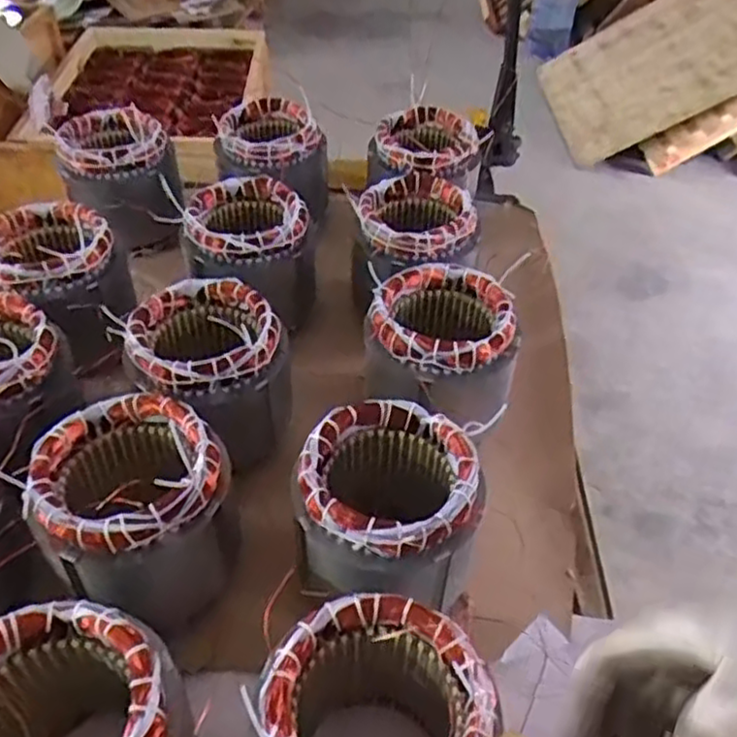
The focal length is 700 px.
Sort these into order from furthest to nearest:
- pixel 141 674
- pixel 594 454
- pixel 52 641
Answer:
pixel 594 454, pixel 52 641, pixel 141 674

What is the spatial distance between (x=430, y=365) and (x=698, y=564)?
3.890 feet

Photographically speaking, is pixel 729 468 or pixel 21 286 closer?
pixel 21 286

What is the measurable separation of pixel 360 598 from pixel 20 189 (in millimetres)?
1833

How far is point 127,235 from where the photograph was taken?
3.364 feet

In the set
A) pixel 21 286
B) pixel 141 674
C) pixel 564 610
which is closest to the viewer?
pixel 141 674

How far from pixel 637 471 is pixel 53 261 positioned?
5.671ft

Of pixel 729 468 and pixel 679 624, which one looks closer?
pixel 679 624

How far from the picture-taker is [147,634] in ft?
1.482

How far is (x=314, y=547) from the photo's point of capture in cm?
54.3

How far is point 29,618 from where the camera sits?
0.454m

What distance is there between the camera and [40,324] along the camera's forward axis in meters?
0.666

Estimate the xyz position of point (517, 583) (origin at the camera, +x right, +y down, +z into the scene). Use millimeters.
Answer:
(139, 201, 652)

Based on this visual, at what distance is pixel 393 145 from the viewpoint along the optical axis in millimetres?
965

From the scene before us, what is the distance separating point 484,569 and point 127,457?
34.1 centimetres

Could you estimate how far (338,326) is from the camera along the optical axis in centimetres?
93.1

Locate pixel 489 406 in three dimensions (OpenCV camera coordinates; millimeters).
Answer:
(120, 38, 692)

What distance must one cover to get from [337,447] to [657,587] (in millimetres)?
1301

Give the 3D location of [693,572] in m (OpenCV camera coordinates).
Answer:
(0.717, 0.450, 1.539)

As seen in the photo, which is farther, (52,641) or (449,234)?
(449,234)

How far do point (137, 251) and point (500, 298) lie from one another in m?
0.574

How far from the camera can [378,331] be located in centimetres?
69.2

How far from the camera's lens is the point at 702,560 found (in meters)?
1.562
